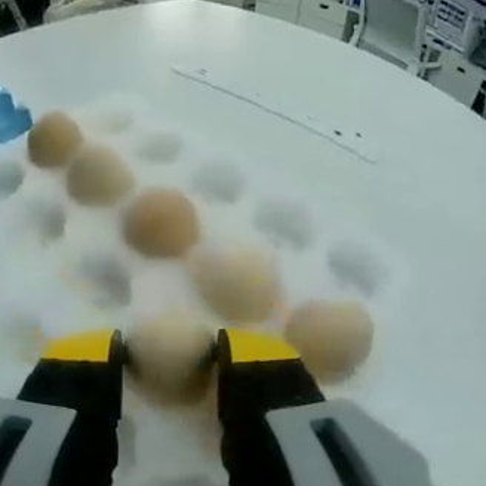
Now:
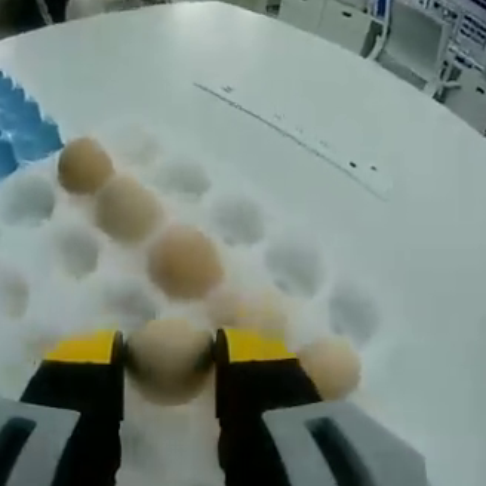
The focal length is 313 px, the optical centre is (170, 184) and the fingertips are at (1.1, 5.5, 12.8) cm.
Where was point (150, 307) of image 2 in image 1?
[126, 271]
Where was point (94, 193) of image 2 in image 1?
[64, 164]
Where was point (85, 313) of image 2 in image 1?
[55, 282]
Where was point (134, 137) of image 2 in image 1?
[107, 112]
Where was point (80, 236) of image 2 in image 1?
[49, 205]
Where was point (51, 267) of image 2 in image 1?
[18, 238]
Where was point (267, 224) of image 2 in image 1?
[252, 187]
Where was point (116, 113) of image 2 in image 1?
[91, 95]
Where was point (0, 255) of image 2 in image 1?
out of view
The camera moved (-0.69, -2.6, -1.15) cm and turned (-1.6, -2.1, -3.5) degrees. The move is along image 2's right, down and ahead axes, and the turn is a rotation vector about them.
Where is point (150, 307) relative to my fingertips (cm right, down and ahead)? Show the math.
In image 1: (126, 271)
Lens distortion: too large to triangulate
Depth ≈ 14.4 cm
Right of the camera ≈ -1.0 cm
Down from the camera ≈ 6.0 cm
Offset = (right, down, depth) − fingertips = (-1.0, 6.0, 14.4) − (1.1, 5.5, 12.8) = (-2.1, 0.5, 1.6) cm
Would closing now pinch that exact spot? no
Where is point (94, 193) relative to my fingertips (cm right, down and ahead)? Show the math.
In image 1: (64, 164)
Lens distortion: small
Without the rotation = (64, 164) rotated by (1.6, 2.1, 3.5) degrees = (78, 149)
Parallax in y = 149 − 193 = -44 px
Pixels from centre = 149 − 184 = -35 px
Depth = (focal length × move down − pixels from centre × move ahead) ÷ parallax = (313 × (-2.6) − (-35) × (-1.15)) ÷ (-44) = (-813.8 − 40.25) ÷ (-44) = -854.05 ÷ (-44) = 19.4 cm
Right of the camera = (x − centre x) × depth ÷ focal length = (94 − 170) × 19.4 ÷ 313 = -4.7 cm
Down from the camera = (y − centre y) × depth ÷ focal length = (193 − 184) × 19.4 ÷ 313 = 0.6 cm
Offset = (right, down, depth) − fingertips = (-4.7, 0.6, 19.4) − (1.1, 5.5, 12.8) = (-5.8, -4.9, 6.6) cm
Would closing now pinch that exact spot? no
